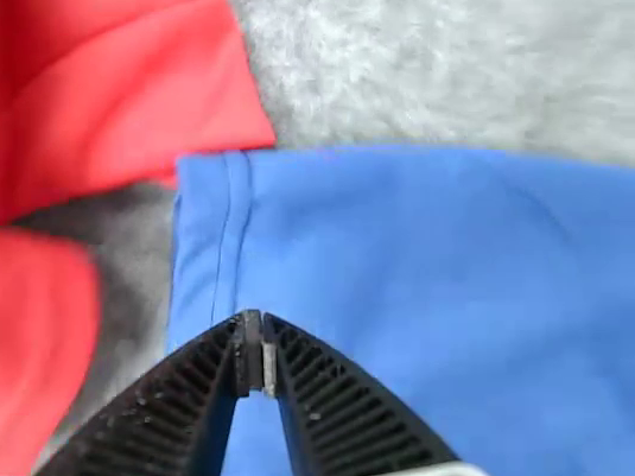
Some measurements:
**how far away is the spot at pixel (67, 49) from the camera in this shot**
11.9 centimetres

**Judging by depth only, is the red shirt seen at (61, 78) nearer to the viewer than the blue shirt seen at (451, 267)? (yes/no)**
yes

**Give me the depth of the spot at pixel (35, 337).**
11.3 centimetres

